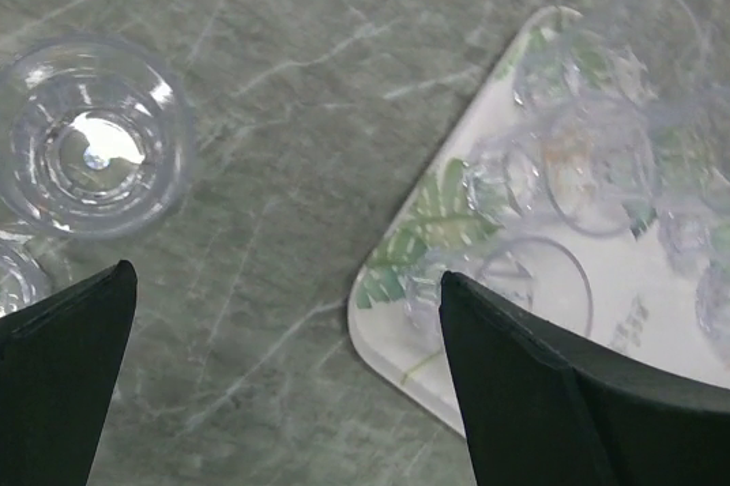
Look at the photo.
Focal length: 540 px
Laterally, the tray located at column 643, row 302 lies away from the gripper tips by 28.2 cm right.
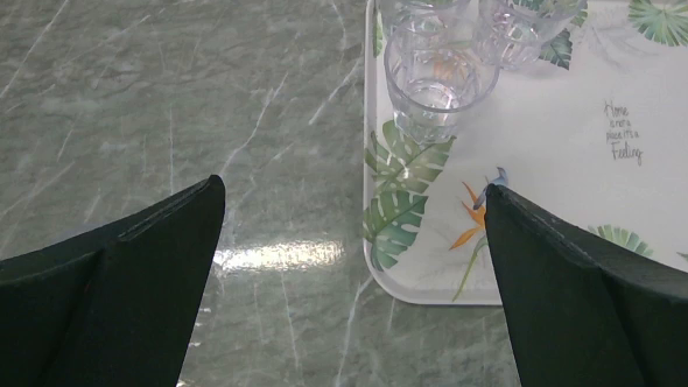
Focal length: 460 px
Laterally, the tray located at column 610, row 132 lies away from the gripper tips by 22.0 cm right.
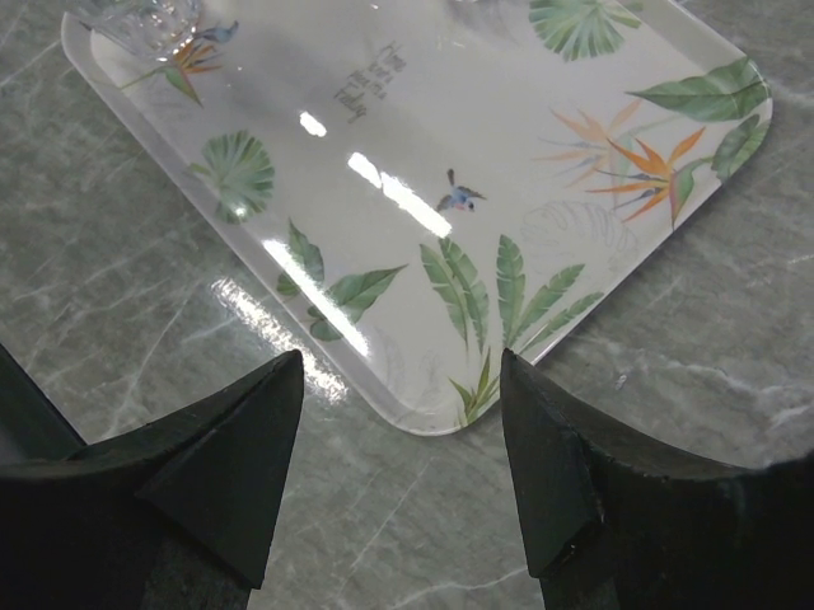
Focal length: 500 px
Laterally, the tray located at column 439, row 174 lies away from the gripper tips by 1.9 cm right.
